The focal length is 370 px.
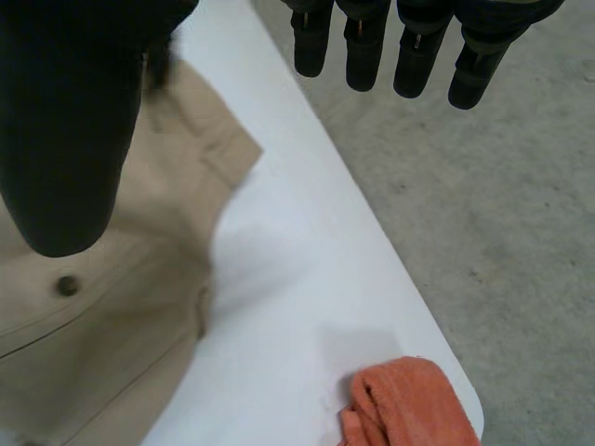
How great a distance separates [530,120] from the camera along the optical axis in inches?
22.50

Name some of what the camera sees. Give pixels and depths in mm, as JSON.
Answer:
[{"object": "garment", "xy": [93, 307], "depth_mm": 280}, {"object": "orange cloth", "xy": [410, 400], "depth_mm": 400}]

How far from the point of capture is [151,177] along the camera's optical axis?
1.240ft

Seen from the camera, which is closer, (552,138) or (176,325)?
(176,325)

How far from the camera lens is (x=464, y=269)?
662 mm

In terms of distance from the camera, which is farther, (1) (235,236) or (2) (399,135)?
(2) (399,135)

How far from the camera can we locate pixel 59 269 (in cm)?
27.5

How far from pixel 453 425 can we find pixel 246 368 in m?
0.273

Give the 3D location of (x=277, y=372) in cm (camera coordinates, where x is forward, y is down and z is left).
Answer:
(36.9, 15.4, 1.7)

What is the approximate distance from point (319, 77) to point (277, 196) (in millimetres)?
369

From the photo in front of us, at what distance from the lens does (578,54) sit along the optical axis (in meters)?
0.527

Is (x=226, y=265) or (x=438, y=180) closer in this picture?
(x=226, y=265)

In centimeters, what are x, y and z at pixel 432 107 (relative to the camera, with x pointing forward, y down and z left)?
(64.9, -20.1, -24.6)

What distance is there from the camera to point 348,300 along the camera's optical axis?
0.518m

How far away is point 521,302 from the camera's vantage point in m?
0.617

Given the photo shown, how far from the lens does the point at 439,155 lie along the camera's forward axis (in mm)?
656

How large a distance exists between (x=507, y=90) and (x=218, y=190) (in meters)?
0.486

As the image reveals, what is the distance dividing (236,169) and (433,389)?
14.52 inches
